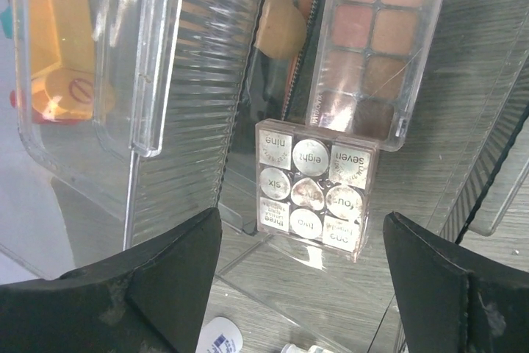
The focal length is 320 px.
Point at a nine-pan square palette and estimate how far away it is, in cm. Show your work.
Position in the image: (312, 189)
Opposite edges: (257, 180), (368, 199)
Size in pixels = sqrt((368 - 257)**2 + (199 - 180)**2) = 113 px
Real size ~ 6.2 cm
Depth = focal length * real size / size in pixels = 320 * 6.2 / 113 = 17.6 cm
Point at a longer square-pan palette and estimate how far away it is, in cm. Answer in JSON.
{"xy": [372, 59], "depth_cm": 15.8}
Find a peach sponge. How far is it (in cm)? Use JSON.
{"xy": [282, 29], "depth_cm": 17.9}
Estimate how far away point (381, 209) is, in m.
0.235
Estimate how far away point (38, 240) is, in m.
0.460
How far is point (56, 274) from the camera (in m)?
0.472
